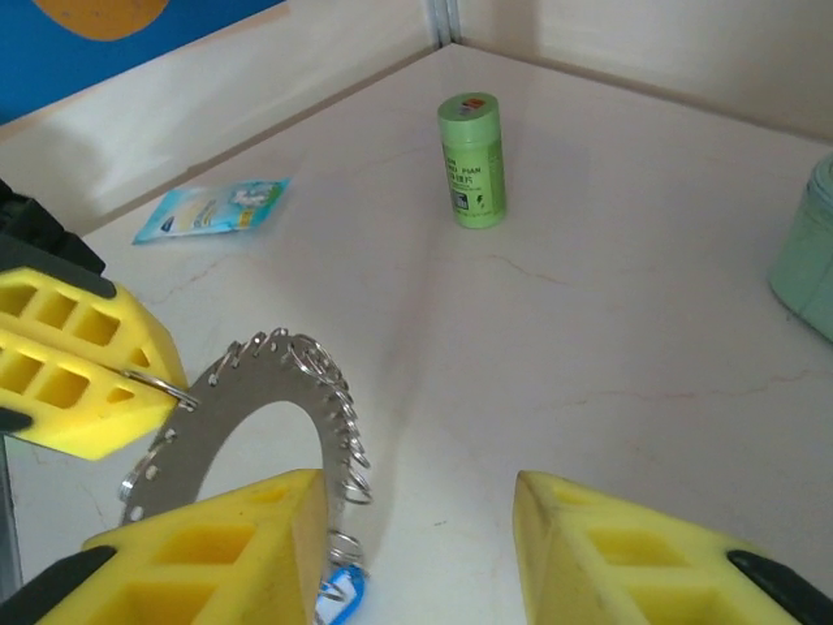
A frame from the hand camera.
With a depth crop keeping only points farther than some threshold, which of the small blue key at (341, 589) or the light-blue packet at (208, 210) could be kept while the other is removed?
the light-blue packet
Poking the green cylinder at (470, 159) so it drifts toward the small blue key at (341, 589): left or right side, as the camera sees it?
right
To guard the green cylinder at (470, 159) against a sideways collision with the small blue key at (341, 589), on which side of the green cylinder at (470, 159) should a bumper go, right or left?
left
